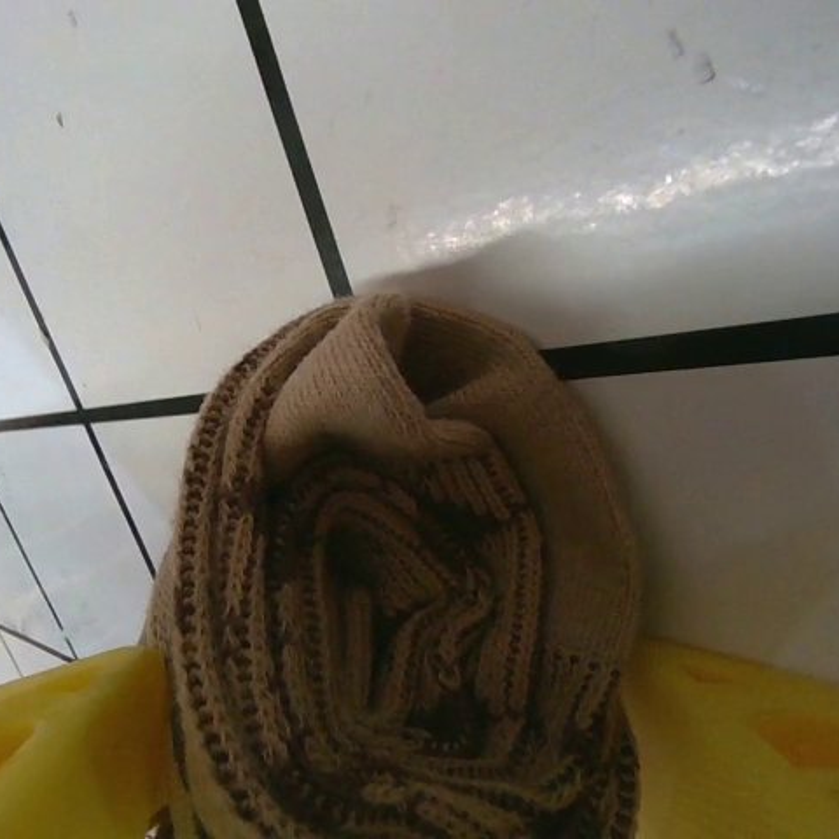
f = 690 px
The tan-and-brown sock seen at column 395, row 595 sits 0.5 inches from the gripper's fingertips.
